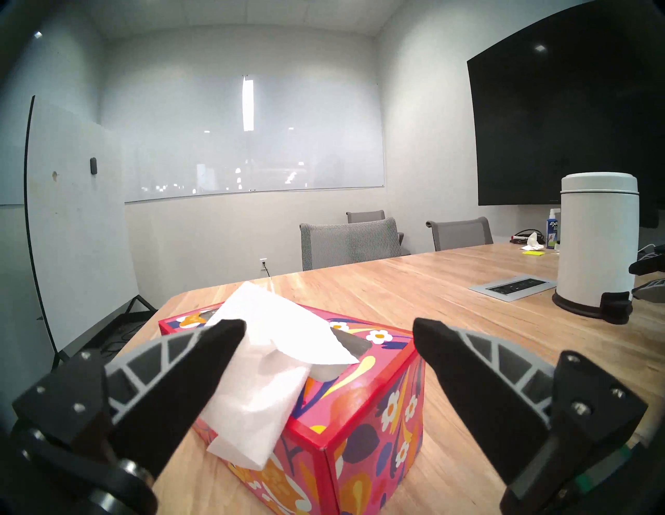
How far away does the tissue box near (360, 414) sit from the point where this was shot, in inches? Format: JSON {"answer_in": 4.7}
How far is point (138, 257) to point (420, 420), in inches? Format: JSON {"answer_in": 113.7}
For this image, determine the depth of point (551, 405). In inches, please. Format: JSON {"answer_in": 1.9}
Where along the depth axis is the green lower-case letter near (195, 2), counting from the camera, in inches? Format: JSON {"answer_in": null}
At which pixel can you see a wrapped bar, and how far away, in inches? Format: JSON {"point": null, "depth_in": null}
